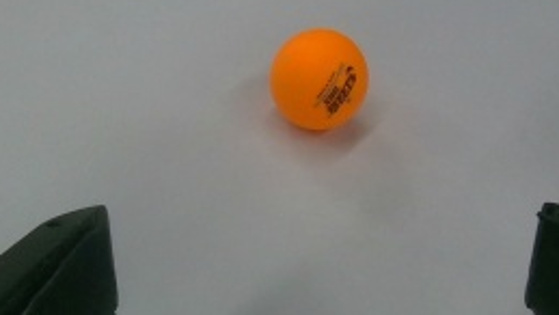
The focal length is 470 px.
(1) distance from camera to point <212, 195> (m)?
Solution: roughly 0.176 m
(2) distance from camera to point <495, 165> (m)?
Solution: roughly 0.201 m
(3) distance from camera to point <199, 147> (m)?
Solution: roughly 0.192 m
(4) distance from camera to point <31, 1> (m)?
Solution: roughly 0.252 m
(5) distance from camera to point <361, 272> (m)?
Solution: roughly 0.159 m
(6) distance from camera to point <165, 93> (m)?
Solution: roughly 0.212 m
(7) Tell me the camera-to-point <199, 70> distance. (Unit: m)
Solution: roughly 0.226 m
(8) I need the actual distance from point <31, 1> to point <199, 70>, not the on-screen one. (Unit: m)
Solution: roughly 0.105 m
